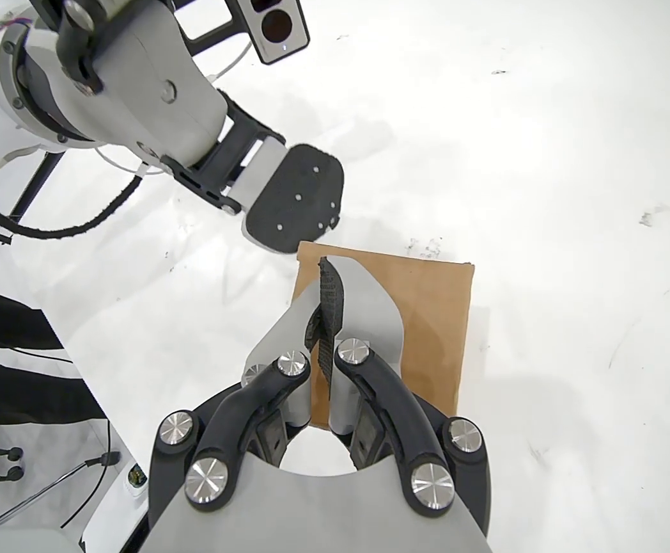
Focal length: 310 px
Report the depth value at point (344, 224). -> ~10.0 inches
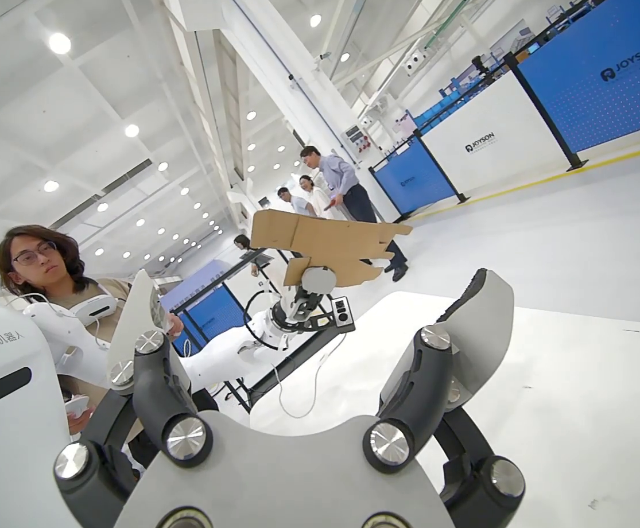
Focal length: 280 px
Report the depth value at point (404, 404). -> ~2.8 inches
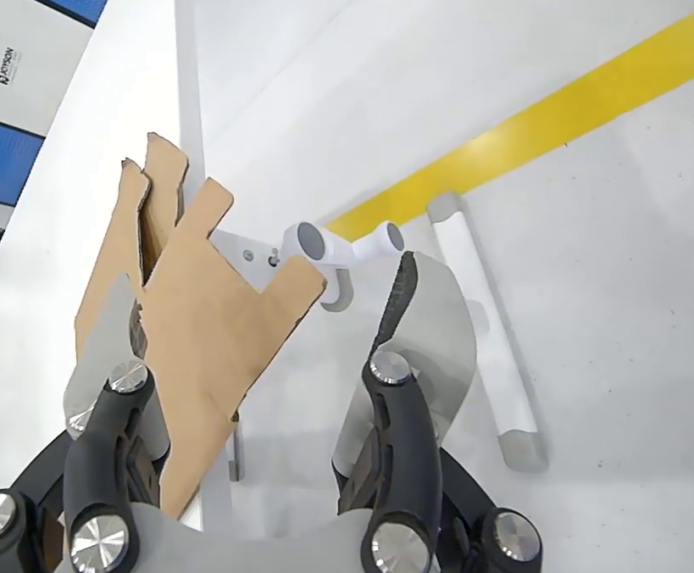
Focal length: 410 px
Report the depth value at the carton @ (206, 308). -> ~6.2 inches
